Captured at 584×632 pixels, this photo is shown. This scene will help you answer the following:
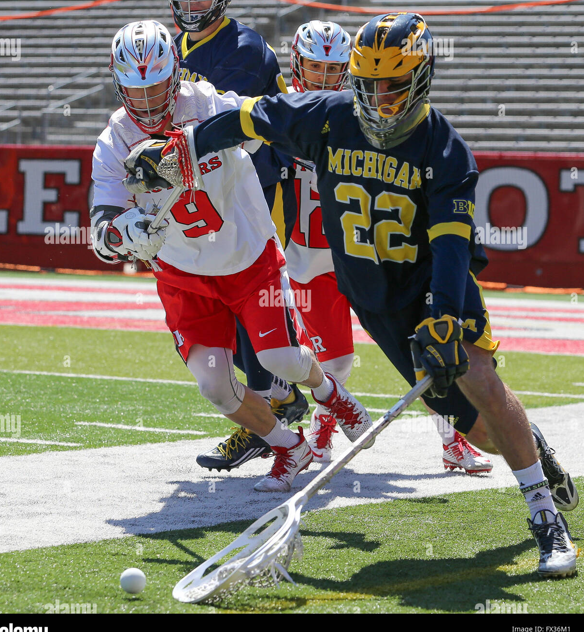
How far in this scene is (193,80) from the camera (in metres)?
10.2

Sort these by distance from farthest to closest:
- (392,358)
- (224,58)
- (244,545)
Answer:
(224,58) → (392,358) → (244,545)

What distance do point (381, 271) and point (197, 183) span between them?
2.50ft

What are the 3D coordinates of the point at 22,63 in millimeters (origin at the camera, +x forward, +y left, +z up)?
(44308, 5895, 5515)

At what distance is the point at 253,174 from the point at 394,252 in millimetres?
1901

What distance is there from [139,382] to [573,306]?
13.6 meters

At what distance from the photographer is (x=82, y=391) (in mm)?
13580

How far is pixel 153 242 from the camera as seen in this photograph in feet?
24.2

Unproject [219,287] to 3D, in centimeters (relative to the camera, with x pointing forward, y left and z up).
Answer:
(885, 32, 13)

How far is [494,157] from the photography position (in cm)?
3005

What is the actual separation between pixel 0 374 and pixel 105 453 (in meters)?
5.09

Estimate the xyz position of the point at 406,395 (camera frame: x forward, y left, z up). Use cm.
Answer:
(681, -38, -27)

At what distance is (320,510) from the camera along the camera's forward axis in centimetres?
830

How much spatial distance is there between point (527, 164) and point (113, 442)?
780 inches

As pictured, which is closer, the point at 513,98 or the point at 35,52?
the point at 513,98

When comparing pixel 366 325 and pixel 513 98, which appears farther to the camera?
pixel 513 98

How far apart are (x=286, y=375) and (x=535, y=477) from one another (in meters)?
2.02

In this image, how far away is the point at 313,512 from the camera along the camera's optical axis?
8.21 meters

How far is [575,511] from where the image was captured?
824cm

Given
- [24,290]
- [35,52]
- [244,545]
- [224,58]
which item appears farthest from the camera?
[35,52]

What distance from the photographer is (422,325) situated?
6.66 metres

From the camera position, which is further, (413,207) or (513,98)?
(513,98)

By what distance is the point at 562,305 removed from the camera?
89.5 ft
